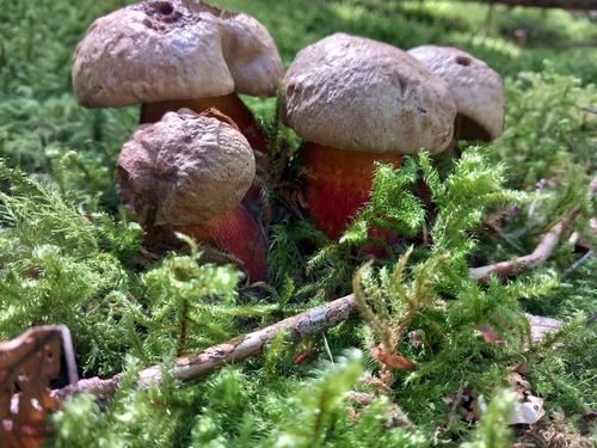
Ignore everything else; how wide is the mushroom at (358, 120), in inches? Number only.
2.8
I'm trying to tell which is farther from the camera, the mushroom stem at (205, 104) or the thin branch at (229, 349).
mushroom stem
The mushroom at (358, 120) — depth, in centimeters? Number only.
34.0
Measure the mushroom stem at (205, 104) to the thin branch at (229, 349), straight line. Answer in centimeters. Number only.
14.0
